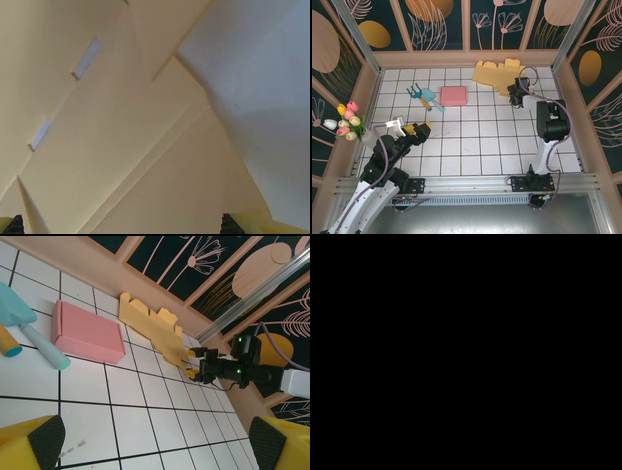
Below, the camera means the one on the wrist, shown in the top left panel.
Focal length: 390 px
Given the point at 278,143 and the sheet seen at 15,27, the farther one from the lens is the sheet seen at 15,27.
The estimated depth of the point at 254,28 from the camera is 11 cm.
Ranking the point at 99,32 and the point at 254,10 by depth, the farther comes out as the point at 99,32.
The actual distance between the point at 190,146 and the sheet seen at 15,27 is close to 10 cm.
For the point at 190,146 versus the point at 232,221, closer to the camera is the point at 232,221.
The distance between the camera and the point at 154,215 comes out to 14 cm.
